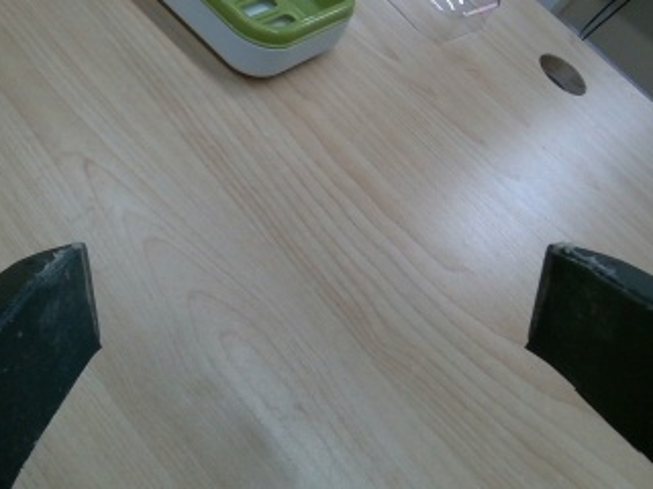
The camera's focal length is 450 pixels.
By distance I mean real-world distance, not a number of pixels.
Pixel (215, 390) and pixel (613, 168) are 34 centimetres apart.
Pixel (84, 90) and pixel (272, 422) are 17 centimetres apart.
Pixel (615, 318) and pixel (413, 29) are 32 centimetres apart.
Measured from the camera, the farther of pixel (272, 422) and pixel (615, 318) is pixel (272, 422).
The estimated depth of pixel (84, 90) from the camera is 20 centimetres.
